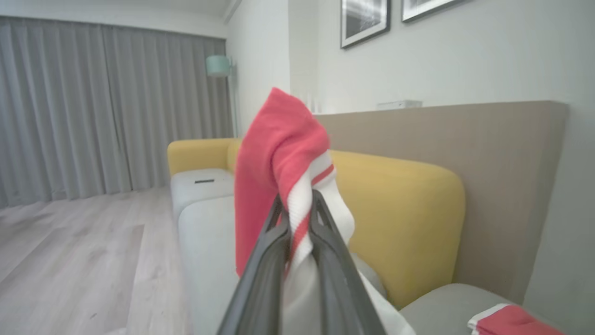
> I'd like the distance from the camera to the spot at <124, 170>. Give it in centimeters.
299.4 centimeters
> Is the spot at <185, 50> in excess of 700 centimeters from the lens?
No
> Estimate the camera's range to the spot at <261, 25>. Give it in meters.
2.183 meters
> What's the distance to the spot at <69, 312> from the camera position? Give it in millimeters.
1005 millimeters
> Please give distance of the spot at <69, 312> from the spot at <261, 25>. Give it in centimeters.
253.5 centimeters
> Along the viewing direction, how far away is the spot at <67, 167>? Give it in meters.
2.680 meters
